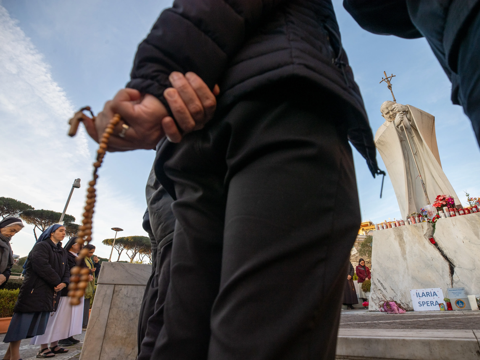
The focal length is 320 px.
the nun in blue veil near (64, 313) camera distance ... 13.0 feet
the nun in blue veil near (64, 313) maximum length ... 4.7 feet
